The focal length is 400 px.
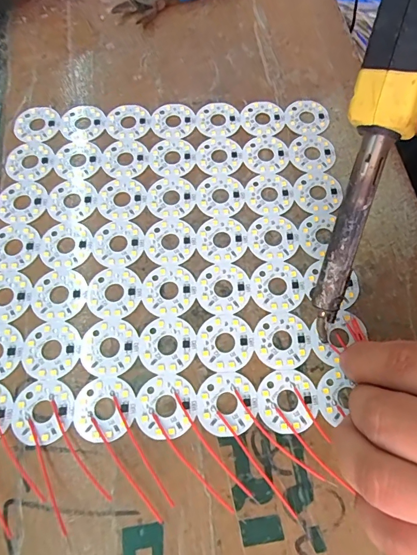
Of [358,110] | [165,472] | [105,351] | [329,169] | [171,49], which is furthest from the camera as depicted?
[171,49]

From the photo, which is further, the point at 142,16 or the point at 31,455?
the point at 142,16

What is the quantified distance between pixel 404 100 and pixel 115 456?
207mm

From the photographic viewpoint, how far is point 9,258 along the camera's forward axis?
240 millimetres

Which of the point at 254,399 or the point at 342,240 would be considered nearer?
the point at 342,240

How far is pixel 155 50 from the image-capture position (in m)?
0.295

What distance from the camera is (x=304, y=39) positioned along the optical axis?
0.296 meters

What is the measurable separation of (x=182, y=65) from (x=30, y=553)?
12.02 inches

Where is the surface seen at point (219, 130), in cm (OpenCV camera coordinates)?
(0.9, -10.0, 26.4)

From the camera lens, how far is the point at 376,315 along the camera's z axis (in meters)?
0.214

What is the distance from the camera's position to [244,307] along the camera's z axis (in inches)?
8.67

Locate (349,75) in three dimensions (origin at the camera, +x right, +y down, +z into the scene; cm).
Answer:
(10.5, -14.9, 27.8)

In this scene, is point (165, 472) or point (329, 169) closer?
point (165, 472)

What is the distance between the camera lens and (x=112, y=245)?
0.788ft

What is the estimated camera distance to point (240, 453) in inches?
7.70

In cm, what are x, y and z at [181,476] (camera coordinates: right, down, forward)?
(-1.2, 9.4, 19.4)

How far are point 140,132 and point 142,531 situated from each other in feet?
0.754

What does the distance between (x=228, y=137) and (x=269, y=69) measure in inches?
2.84

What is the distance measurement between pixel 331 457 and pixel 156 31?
0.318m

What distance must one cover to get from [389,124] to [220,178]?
115mm

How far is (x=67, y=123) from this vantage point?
273 mm

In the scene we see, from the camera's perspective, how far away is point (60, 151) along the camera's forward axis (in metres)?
0.265

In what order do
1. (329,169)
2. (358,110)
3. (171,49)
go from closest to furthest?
(358,110) → (329,169) → (171,49)
